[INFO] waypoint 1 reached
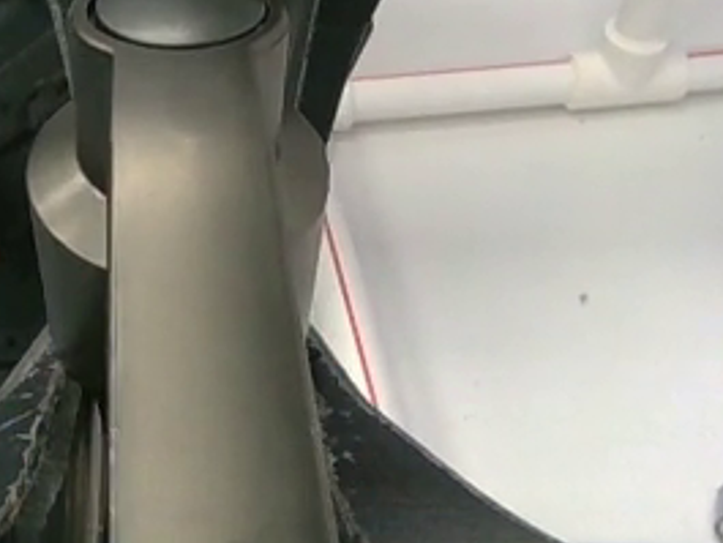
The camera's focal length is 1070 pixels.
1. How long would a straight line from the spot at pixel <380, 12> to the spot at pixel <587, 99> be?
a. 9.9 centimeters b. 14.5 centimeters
b
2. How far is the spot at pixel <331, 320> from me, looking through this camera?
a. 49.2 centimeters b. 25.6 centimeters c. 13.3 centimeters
a
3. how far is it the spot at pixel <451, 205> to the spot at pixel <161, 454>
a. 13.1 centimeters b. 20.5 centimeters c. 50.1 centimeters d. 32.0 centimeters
c
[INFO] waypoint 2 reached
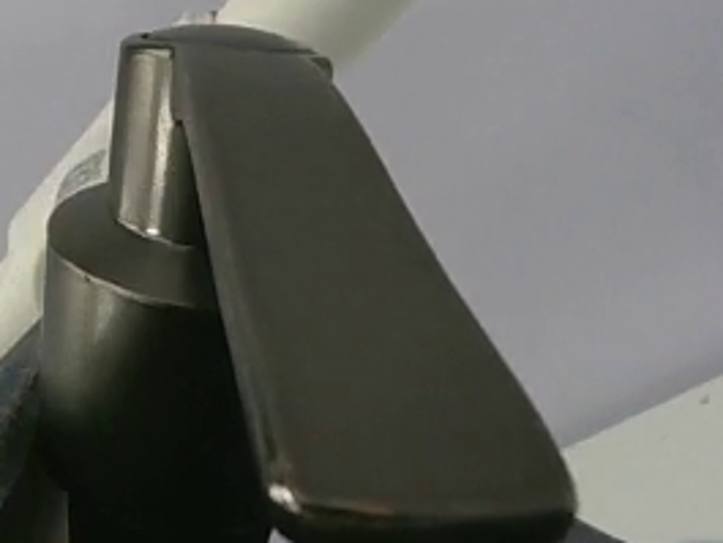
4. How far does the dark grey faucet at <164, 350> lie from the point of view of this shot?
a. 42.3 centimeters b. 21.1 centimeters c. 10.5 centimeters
c
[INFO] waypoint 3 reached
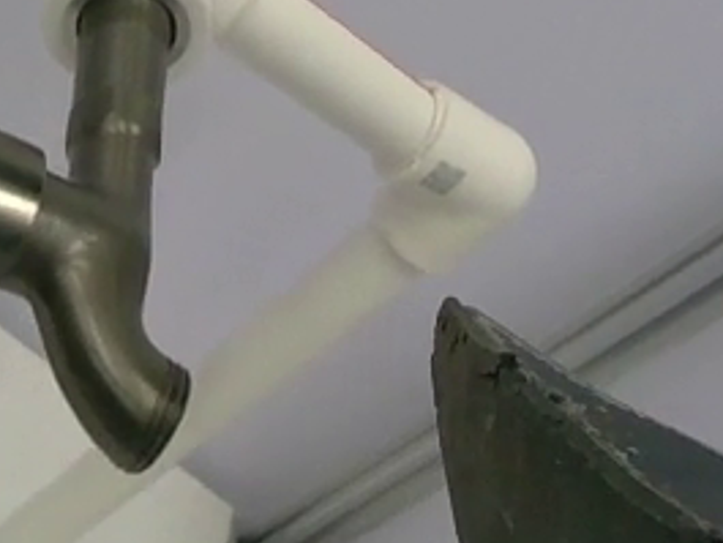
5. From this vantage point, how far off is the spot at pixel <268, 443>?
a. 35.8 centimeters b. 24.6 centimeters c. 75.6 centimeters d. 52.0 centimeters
c
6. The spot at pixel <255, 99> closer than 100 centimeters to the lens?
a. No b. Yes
b
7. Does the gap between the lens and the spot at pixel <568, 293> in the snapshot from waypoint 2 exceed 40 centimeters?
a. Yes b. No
a
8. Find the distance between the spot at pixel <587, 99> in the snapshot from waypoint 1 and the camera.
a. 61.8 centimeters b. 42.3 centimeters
a
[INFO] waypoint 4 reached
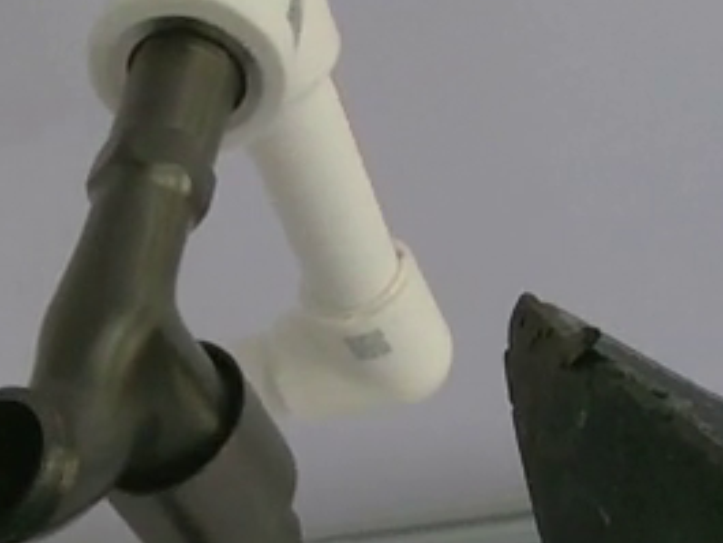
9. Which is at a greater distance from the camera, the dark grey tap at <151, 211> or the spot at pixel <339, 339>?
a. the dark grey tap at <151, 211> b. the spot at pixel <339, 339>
b
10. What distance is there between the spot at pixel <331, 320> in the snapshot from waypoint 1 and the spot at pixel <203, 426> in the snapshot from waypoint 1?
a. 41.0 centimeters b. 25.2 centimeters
a
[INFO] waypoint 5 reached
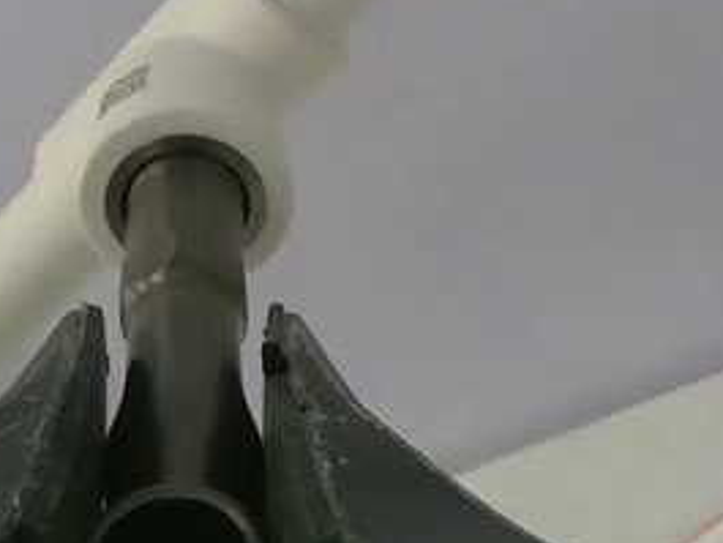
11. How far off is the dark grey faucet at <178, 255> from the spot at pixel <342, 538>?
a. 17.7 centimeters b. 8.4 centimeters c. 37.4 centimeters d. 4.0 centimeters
b
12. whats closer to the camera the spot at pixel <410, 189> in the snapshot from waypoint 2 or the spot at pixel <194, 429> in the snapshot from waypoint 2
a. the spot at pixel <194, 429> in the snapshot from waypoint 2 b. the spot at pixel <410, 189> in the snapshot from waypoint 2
a
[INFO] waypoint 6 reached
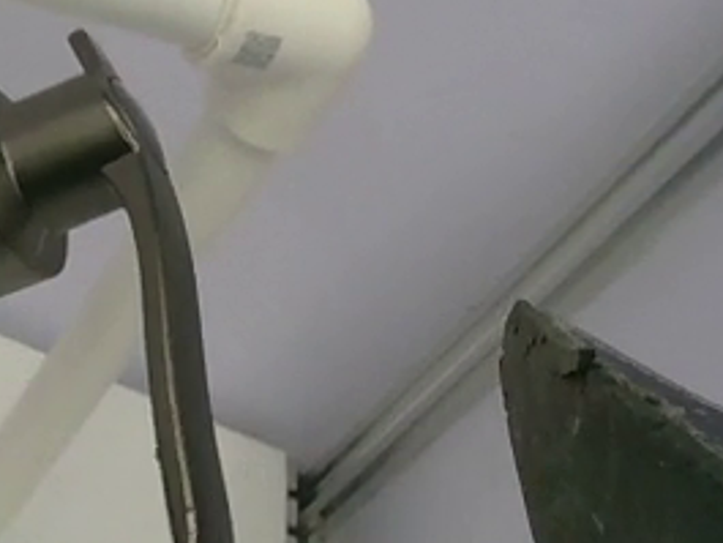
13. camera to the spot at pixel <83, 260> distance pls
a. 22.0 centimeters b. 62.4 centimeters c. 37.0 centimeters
b
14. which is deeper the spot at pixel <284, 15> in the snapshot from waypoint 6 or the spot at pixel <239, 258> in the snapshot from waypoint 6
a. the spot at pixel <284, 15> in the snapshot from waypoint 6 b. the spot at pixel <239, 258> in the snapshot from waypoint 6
b
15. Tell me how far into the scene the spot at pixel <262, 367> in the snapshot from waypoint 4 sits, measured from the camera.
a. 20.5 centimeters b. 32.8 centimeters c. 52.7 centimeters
b
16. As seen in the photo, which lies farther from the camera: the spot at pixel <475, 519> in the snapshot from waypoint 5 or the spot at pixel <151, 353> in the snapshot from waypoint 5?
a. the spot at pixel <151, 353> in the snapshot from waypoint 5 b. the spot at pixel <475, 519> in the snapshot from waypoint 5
a
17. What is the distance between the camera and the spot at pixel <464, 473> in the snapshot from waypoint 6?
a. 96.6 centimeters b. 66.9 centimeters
b
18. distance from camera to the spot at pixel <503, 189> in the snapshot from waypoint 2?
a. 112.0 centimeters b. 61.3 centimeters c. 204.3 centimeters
b
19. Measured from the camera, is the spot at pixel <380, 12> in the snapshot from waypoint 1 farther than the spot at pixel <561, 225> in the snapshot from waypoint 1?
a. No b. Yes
b
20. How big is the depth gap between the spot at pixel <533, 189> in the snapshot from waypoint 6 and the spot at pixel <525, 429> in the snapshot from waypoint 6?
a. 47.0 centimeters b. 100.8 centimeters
a
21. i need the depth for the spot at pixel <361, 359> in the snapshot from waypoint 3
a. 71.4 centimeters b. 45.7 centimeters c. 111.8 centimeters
a
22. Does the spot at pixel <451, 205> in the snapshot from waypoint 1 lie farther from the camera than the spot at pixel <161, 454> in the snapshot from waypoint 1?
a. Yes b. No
a
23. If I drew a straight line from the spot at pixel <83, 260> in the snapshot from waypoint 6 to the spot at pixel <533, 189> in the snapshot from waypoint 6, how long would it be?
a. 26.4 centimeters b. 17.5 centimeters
a
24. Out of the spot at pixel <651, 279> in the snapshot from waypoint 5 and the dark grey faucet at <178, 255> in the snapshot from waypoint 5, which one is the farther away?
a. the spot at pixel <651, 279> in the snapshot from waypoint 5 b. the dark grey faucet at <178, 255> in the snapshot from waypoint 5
a
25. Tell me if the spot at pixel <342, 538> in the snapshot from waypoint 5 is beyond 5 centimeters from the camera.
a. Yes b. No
a
